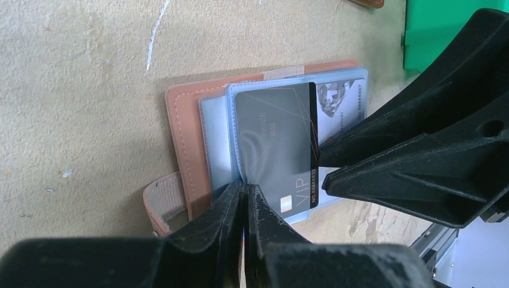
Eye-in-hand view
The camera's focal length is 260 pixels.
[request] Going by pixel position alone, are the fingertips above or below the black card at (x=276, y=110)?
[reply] below
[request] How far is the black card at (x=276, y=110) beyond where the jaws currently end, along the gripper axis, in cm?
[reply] 3.4
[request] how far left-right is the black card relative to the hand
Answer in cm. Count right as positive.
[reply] 1.8
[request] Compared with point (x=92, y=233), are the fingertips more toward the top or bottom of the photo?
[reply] top
